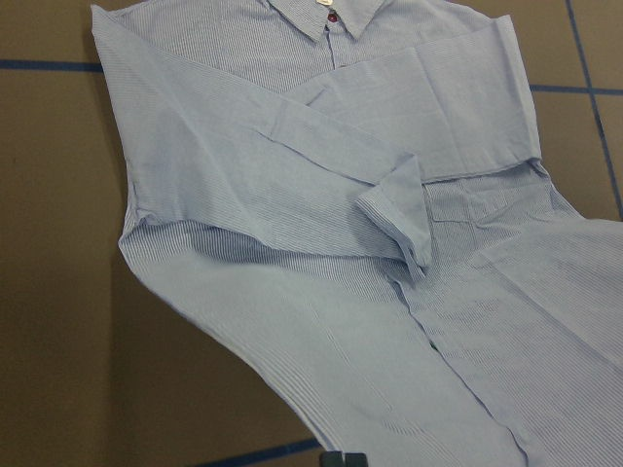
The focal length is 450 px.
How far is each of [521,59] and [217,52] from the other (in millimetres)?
411

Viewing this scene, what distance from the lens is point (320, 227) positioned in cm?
49.8

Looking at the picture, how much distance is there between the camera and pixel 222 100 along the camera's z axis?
48.8 cm

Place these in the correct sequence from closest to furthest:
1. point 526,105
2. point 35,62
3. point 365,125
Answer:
point 35,62, point 365,125, point 526,105

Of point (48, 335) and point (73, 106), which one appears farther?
point (73, 106)

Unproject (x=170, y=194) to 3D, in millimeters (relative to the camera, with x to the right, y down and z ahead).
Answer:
(-140, -42, 449)

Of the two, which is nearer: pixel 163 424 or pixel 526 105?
pixel 163 424

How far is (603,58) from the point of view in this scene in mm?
712

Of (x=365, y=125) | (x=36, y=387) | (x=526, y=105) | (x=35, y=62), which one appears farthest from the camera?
(x=526, y=105)

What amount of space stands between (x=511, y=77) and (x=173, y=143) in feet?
1.543

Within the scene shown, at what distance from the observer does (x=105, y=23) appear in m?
0.461

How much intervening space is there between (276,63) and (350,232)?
212 mm

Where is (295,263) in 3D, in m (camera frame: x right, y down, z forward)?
(-0.018, 0.029, 0.482)

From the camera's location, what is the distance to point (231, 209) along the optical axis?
0.464 meters

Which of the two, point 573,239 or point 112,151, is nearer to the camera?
point 112,151

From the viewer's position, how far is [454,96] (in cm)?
59.3

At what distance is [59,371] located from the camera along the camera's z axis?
399mm

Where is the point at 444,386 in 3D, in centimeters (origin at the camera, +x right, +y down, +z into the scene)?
(12.8, 14.6, 43.9)

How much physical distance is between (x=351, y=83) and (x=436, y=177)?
6.07 inches

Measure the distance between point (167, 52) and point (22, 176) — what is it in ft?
0.636

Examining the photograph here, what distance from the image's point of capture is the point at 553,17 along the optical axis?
69.4 centimetres

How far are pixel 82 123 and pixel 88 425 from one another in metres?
0.284

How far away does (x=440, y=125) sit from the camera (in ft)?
1.892
